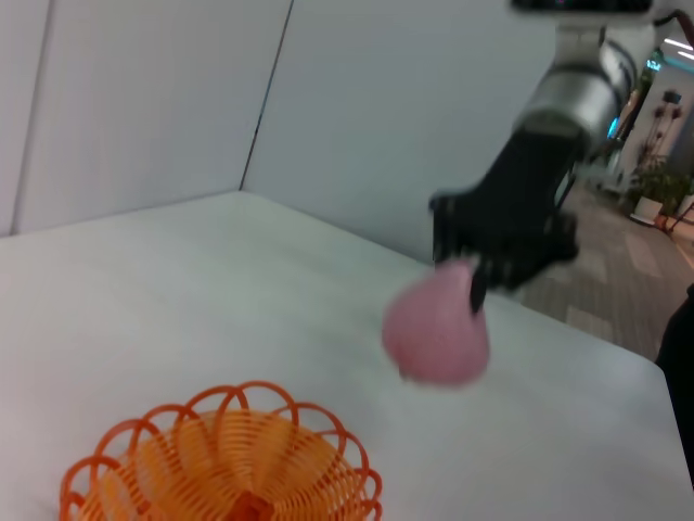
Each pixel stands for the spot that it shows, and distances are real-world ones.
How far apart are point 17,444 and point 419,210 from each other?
23.40 inches

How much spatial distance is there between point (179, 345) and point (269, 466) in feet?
0.497

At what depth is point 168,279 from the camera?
1.848ft

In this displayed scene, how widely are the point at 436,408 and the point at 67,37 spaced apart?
39.7 centimetres

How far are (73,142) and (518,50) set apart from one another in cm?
48.7

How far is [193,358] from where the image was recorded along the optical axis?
18.02 inches

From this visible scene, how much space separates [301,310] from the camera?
0.586m

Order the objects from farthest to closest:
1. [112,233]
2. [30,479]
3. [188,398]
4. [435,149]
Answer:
[435,149] > [112,233] > [188,398] > [30,479]

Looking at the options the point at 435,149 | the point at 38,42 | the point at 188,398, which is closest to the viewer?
the point at 188,398

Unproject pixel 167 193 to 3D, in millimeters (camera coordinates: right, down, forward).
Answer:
(-191, -77, 734)

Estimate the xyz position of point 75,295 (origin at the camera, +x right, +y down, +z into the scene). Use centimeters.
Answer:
(-19.4, 2.4, 48.8)

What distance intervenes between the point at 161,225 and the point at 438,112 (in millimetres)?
354

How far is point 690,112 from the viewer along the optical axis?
4.334m

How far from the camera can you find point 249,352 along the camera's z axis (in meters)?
0.491

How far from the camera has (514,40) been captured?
0.749 metres

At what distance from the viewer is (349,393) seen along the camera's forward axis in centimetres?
48.0

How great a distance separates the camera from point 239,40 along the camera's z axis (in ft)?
2.388

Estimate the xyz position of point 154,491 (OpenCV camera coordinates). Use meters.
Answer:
(-0.083, 0.102, 0.300)

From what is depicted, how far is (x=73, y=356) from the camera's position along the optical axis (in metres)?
0.416

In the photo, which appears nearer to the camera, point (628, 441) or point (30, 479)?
point (30, 479)

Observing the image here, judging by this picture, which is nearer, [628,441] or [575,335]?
[628,441]

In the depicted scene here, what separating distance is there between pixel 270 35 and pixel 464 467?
1.830 ft

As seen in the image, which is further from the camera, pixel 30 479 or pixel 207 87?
pixel 207 87
